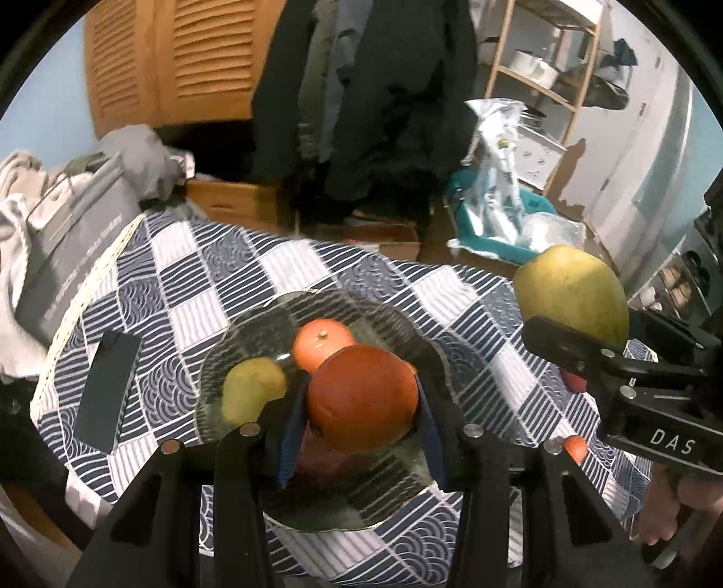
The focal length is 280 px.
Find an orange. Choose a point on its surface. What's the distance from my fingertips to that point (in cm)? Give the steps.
Where the fingertips would meet: at (359, 377), depth ≈ 13.1 cm
Orange: at (320, 338), depth ≈ 26.5 cm
Ahead = object depth - fingertip depth = 26.5 - 13.1 = 13.4 cm
Right of the fingertips ≈ -3.8 cm
Down from the fingertips ≈ -0.3 cm
Straight-line distance = √(ahead² + right² + down²) = √(13.4² + (-3.8)² + (-0.3)²) = 13.9 cm
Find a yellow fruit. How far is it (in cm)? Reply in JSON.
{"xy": [565, 286], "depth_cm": 10.6}
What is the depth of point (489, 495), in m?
0.047
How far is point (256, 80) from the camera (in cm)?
44.3
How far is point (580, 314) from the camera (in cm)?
9.9
